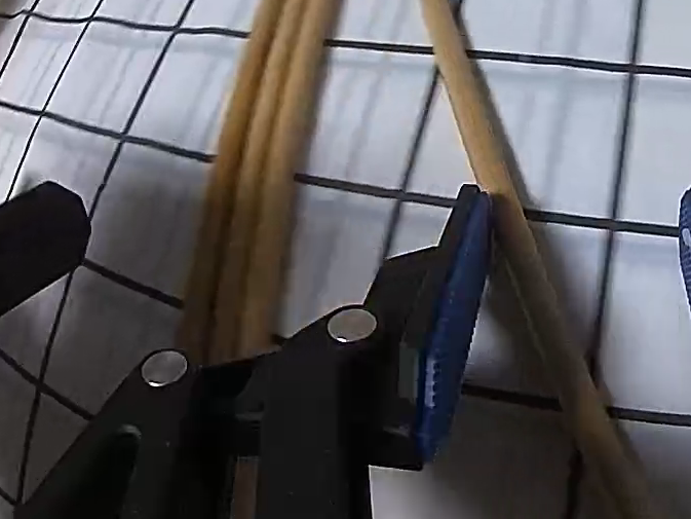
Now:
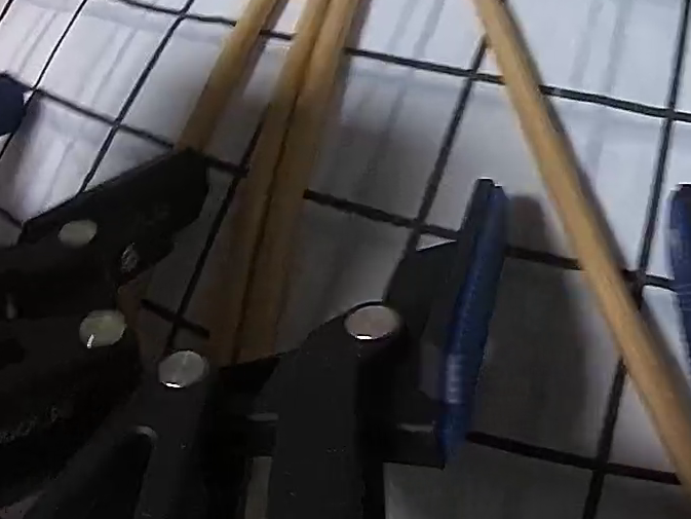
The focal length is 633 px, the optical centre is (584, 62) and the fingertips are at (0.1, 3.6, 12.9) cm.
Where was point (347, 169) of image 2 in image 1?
[333, 151]
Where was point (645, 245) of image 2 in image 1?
[615, 192]
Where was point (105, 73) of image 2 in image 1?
[109, 92]
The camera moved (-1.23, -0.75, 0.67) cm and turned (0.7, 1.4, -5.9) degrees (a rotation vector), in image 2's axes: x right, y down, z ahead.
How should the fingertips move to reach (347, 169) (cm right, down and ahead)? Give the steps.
Same point in image 1: (333, 151)
Lens distortion: too large to triangulate
Estimated depth: about 13.4 cm
Right of the camera: about -5.3 cm
Down from the camera: about 2.4 cm
From the fingertips = (right, down, depth) - fingertips = (-5.3, 2.4, 13.4) - (0.1, 3.6, 12.9) = (-5.4, -1.2, 0.5) cm
Between the fingers? no
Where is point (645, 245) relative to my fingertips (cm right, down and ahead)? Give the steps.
Same point in image 1: (615, 192)
Lens distortion: small
Without the rotation = (615, 192) rotated by (-0.7, -1.4, 5.9) degrees = (586, 202)
Shift in x = 586 - 645 = -59 px
Pixels from centre = 586 - 584 = 2 px
Depth = (focal length * move right - pixels from centre * move ahead) / shift = (633 * (-1.23) - 2 * 0.67) / (-59) = (-778.59 - 1.34) / (-59) = -779.93 / (-59) = 13.2 cm
Right of the camera = (x - centre x) * depth / focal length = (645 - 584) * 13.2 / 633 = 1.3 cm
Down from the camera = (y - centre y) * depth / focal length = (245 - 62) * 13.2 / 633 = 3.8 cm
From the fingertips = (right, down, depth) - fingertips = (1.3, 3.8, 13.2) - (0.1, 3.6, 12.9) = (1.2, 0.2, 0.3) cm
Between the fingers? yes
